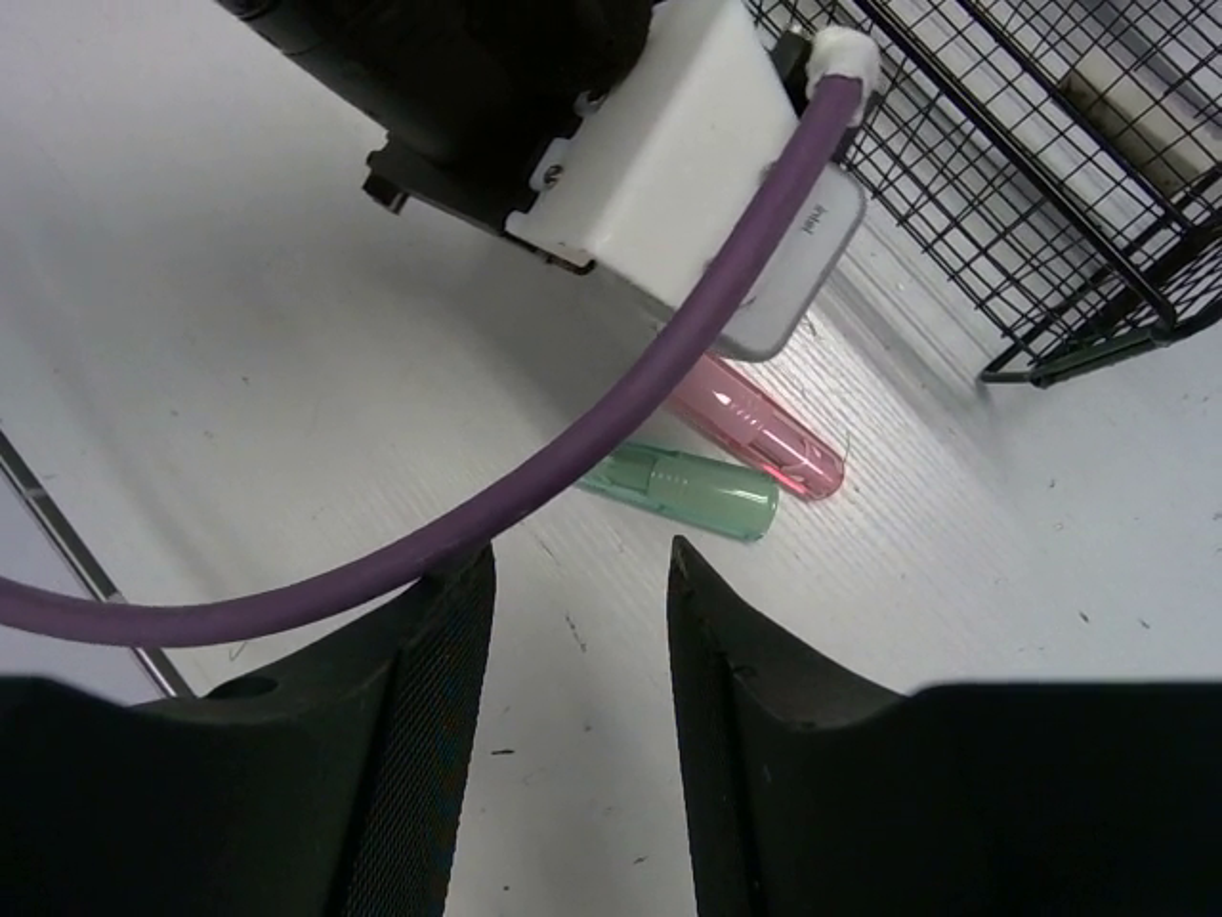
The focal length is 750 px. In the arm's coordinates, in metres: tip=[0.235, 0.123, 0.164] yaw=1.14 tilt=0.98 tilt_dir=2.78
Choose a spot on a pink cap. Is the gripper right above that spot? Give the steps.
Pink cap: at (718, 402)
Going straight down, the gripper lands at: (630, 544)
Error right in the picture: about 0.034 m
Error up in the picture: about 0.055 m
Picture right, in the arm's axes = (cos(yaw), sin(yaw)) = (cos(1.14), sin(1.14)) = (0.418, 0.909)
Picture up, in the arm's axes = (-sin(yaw), cos(yaw)) = (-0.909, 0.418)
Move = error right * picture right + error up * picture up = 0.034 * (0.418, 0.909) + 0.055 * (-0.909, 0.418) = (-0.036, 0.054) m
New position = tip + move = (0.235, 0.123) + (-0.036, 0.054) = (0.199, 0.177) m
Distance to move = sqrt((-0.036)^2 + 0.054^2) = 0.065 m
Lined up (within 0.02 m)? 0.065 >= 0.02, so no
